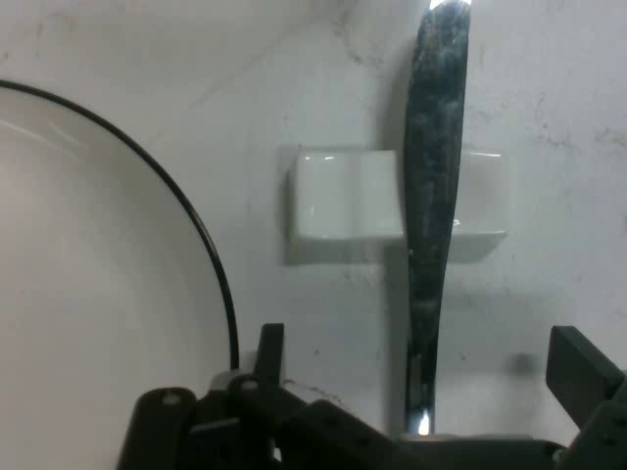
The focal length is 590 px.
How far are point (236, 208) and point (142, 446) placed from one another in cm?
10.9

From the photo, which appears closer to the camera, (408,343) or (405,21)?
(408,343)

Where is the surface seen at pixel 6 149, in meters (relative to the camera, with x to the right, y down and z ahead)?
(-0.103, -0.029, 0.201)

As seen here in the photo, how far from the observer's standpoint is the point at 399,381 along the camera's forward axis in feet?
0.639

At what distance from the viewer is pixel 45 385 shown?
190 mm

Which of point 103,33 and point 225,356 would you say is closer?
point 225,356

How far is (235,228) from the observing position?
0.663 ft

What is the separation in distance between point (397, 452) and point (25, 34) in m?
0.196

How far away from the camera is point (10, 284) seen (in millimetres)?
195

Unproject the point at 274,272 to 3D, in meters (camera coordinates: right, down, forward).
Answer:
(-0.013, 0.013, 0.200)

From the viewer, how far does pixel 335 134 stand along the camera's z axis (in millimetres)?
209

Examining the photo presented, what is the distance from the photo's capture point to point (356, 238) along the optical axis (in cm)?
18.8

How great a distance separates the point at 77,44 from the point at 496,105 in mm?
151

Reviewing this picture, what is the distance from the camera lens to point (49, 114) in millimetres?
192

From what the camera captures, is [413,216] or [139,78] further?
[139,78]

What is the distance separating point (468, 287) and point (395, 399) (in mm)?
45

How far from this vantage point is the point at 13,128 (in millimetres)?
200

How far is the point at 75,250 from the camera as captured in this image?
198mm

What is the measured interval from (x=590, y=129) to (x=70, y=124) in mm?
177

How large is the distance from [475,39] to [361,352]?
4.72 inches

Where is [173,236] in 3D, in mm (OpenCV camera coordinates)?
(-46, 1, 195)
